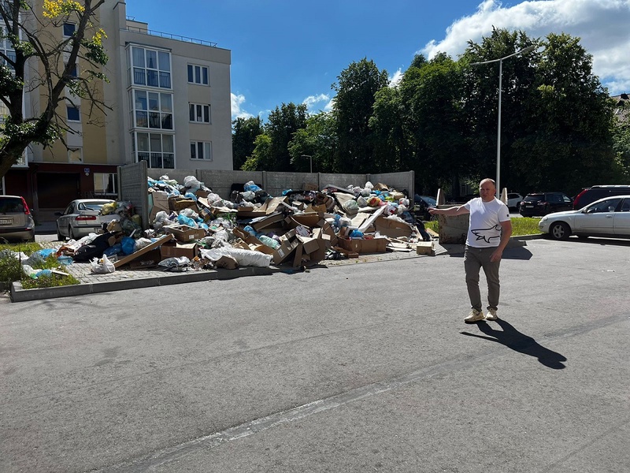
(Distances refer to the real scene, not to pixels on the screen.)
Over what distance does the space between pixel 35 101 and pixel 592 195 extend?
33.3 metres

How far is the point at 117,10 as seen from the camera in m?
35.0

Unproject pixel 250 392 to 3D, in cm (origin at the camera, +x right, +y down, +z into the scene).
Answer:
(-54, 130, 386)

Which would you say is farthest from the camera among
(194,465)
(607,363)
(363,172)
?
(363,172)

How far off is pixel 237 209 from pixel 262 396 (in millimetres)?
10471

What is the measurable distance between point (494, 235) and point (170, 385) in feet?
13.5

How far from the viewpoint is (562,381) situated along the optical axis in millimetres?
4059

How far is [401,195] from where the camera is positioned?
675 inches

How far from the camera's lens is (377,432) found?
320cm

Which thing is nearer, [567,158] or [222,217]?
[222,217]

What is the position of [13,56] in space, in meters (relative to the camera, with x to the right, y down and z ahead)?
(-18.90, -11.29, 28.97)

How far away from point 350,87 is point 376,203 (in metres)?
34.1

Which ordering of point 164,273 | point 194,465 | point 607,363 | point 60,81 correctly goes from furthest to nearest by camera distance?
point 60,81
point 164,273
point 607,363
point 194,465

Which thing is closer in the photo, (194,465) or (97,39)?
(194,465)

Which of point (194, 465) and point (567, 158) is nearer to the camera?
point (194, 465)

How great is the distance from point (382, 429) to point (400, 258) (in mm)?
9316

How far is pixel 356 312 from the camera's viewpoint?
6.57 m

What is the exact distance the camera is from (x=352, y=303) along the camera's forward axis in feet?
23.4

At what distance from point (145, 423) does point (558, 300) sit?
20.9 feet

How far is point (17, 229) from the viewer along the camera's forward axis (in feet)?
47.0

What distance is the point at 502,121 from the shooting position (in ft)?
119

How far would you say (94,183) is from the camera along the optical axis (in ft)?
111

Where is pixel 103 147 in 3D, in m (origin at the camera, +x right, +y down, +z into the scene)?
(-15.99, -6.70, 34.91)
